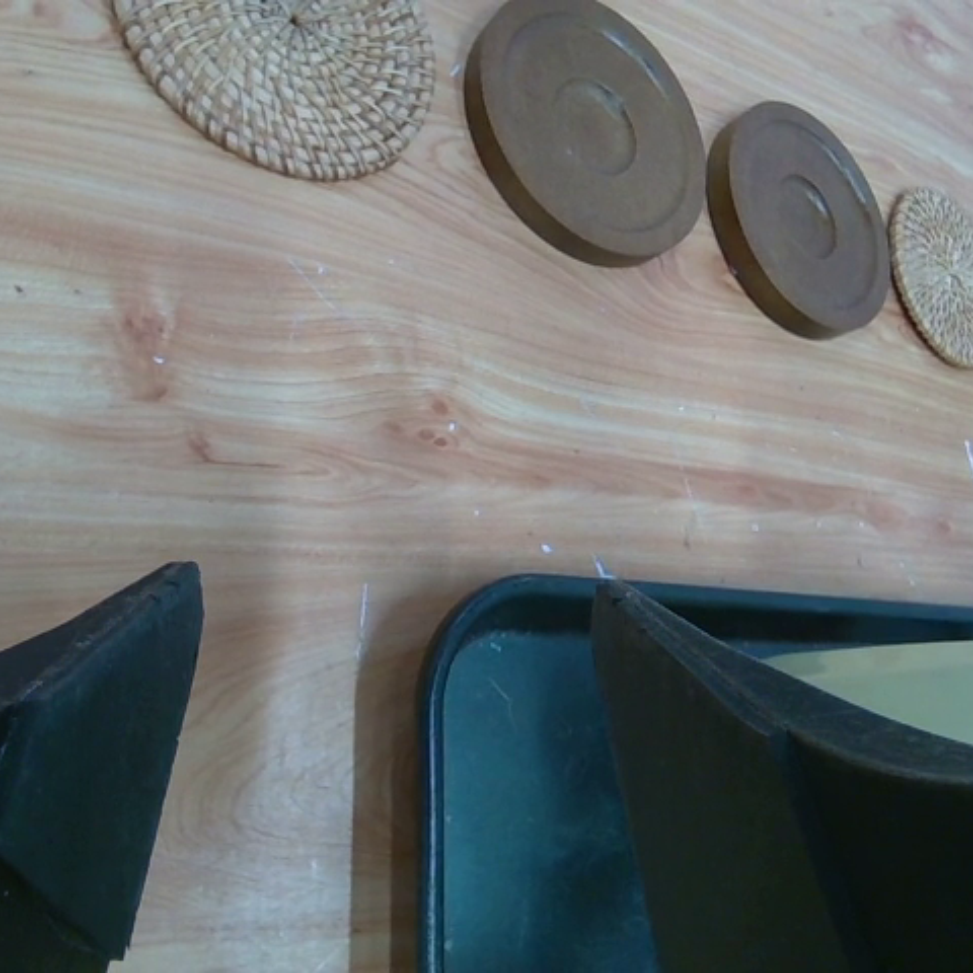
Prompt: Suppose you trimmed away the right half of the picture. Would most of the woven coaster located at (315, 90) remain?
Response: yes

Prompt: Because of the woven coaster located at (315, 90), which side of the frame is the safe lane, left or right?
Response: right

